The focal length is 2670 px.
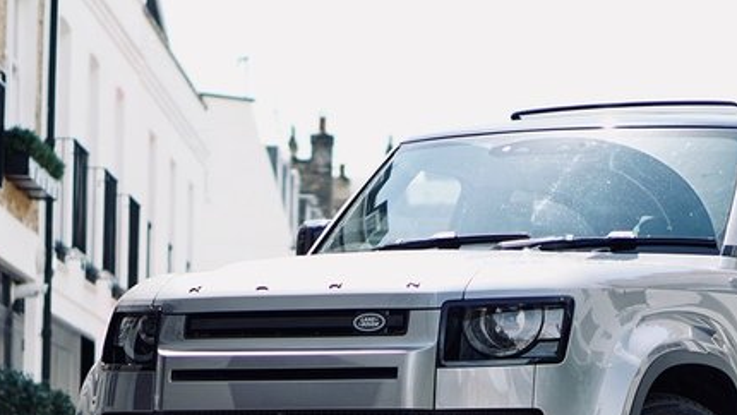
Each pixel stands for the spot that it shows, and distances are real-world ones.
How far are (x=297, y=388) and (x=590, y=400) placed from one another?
919mm

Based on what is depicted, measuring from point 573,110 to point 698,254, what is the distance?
134 cm

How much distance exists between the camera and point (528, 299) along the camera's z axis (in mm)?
8178

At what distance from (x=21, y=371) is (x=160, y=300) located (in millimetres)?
16585

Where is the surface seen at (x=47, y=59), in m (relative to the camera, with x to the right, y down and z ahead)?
(-3.32, -1.53, 27.87)

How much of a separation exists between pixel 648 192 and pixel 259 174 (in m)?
55.1

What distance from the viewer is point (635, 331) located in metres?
8.35

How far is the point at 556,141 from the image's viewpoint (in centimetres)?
981

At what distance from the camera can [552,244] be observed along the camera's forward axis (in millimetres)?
9110

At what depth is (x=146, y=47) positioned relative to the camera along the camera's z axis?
117ft

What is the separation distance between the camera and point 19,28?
26882mm

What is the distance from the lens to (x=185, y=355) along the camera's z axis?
859 cm

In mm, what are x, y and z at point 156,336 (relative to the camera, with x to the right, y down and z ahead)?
(-692, 424, 8773)

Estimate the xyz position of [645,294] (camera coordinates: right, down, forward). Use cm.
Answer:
(88, 27, 845)

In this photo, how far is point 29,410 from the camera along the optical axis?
885 inches

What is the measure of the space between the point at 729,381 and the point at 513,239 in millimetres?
955

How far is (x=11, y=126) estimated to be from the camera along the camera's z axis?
25.5 metres

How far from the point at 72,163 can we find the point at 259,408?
21088 millimetres
